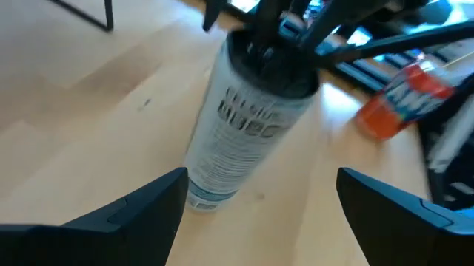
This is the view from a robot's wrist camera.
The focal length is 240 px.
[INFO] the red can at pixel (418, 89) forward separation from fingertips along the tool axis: 20.7 centimetres
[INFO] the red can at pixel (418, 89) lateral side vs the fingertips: Right
